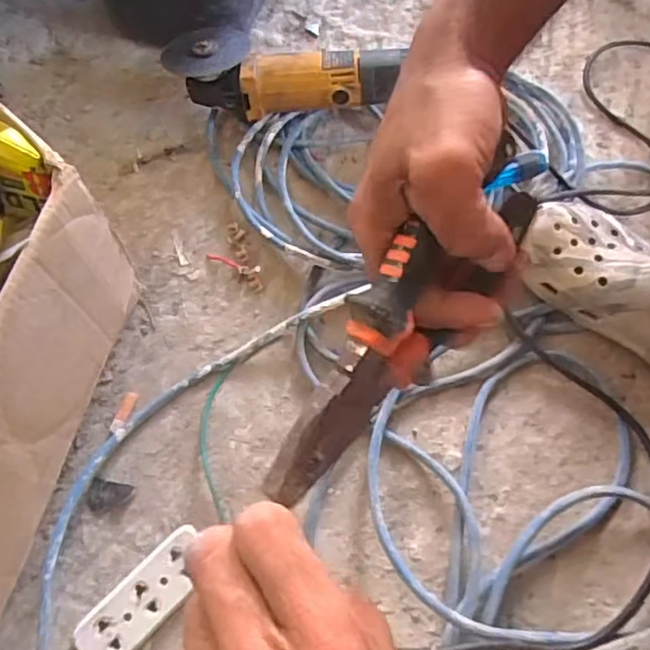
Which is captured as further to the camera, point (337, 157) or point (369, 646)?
point (337, 157)

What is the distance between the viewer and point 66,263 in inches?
16.82

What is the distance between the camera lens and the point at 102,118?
677 mm

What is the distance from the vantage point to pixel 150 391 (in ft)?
1.870

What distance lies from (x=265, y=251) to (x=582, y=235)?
30.2 centimetres

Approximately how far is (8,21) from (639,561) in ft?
2.835

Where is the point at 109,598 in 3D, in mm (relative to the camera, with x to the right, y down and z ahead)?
(-165, 201, 502)

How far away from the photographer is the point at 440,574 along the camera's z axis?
0.536 m

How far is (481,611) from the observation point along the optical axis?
1.680ft

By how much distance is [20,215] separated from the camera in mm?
472

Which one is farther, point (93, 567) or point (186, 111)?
point (186, 111)

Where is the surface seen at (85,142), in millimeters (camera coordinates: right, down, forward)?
(-273, -208, 666)

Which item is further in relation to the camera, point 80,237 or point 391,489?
point 391,489

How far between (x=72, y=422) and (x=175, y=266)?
178 mm

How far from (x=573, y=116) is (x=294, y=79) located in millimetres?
323

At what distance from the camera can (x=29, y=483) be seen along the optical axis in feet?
1.540

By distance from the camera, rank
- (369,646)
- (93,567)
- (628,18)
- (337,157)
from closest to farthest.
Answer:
(369,646) < (93,567) < (337,157) < (628,18)

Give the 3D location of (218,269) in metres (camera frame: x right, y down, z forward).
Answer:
(-0.107, -0.057, 0.613)

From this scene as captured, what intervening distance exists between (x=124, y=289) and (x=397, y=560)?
0.309 m

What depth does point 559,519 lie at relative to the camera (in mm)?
547

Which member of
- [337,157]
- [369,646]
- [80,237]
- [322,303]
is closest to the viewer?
[369,646]

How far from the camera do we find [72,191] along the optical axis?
403 millimetres

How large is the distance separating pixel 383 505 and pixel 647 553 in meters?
0.204
